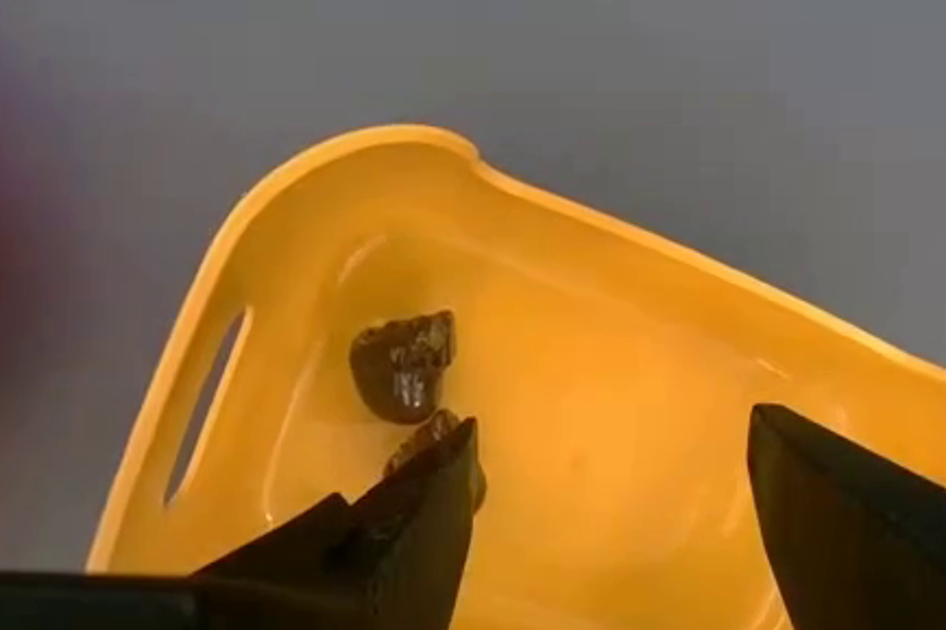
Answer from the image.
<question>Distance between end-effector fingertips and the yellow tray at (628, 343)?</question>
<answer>2.2 in</answer>
